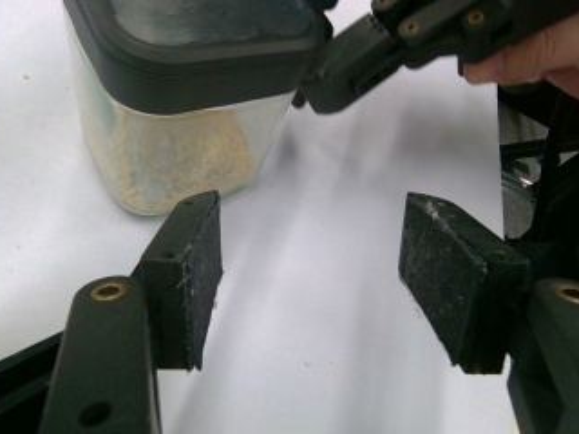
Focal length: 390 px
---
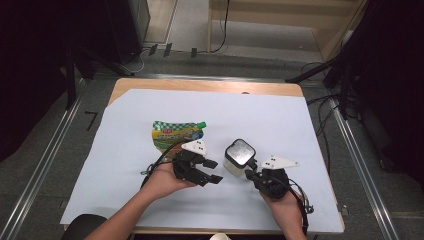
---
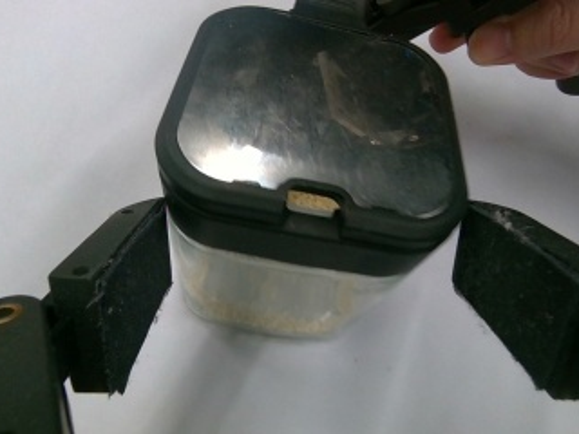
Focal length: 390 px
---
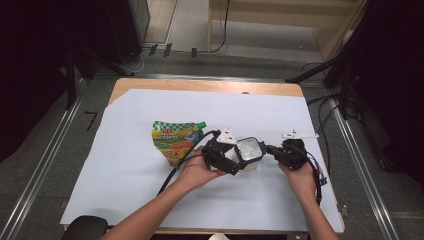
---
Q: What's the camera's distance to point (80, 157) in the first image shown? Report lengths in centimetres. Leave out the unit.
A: 17.5
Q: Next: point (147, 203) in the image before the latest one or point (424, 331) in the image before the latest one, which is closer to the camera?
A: point (147, 203) in the image before the latest one
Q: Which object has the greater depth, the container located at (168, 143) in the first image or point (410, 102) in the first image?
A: point (410, 102) in the first image
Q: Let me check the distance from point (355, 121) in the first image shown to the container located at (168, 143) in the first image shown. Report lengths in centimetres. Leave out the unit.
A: 14.3
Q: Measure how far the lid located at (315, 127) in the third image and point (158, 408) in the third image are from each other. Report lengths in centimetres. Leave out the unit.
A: 10.9
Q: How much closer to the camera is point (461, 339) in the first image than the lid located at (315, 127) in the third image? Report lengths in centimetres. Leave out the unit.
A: 2.5
